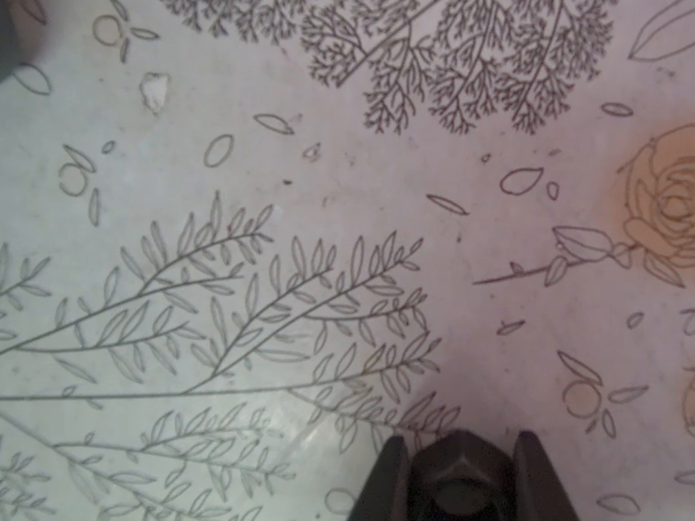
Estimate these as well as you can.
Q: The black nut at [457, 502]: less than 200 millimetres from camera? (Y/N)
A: Y.
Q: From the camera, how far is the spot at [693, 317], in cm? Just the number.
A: 8.2
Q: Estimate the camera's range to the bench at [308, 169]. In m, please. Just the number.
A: 0.096
